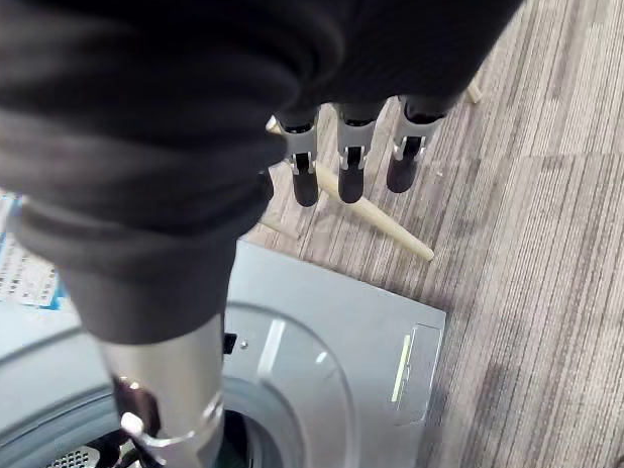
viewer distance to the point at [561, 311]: 451 millimeters
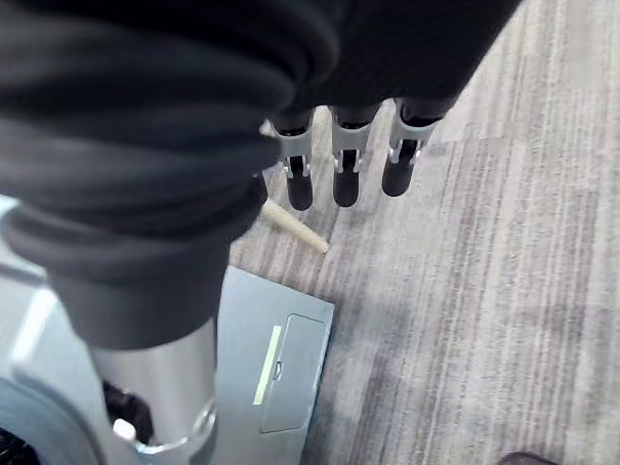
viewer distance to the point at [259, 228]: 671 millimeters
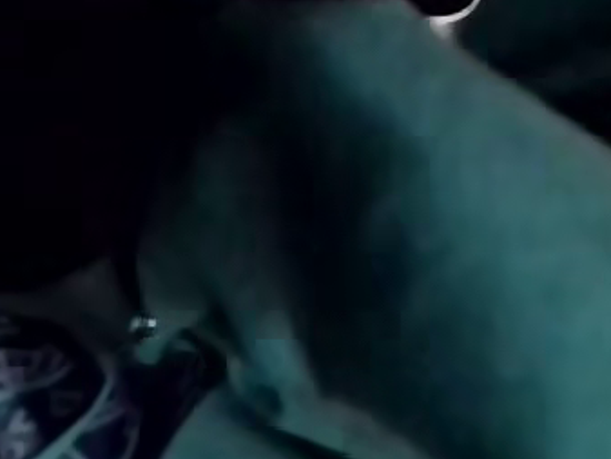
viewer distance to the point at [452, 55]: 63 millimeters
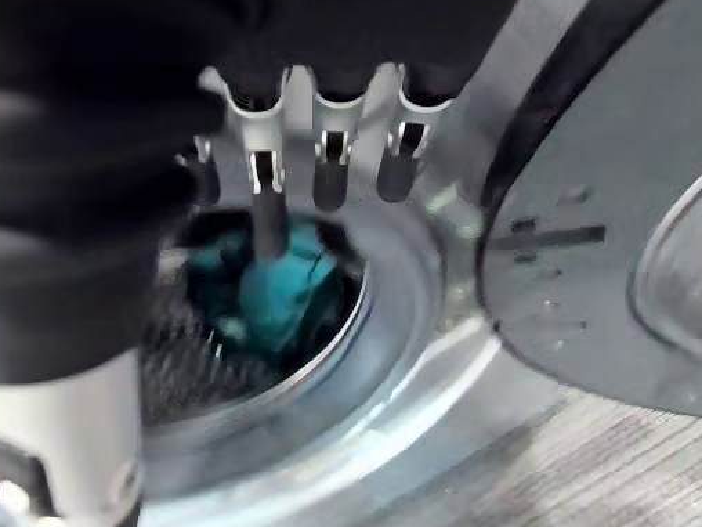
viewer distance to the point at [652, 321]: 239 millimeters
